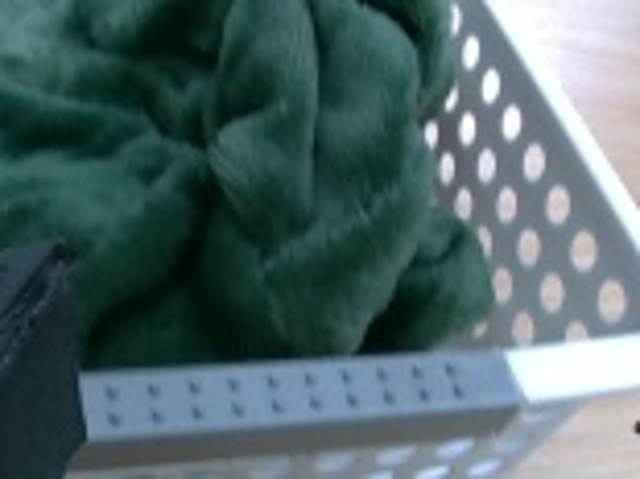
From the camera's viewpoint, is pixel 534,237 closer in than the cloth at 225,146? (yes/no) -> no
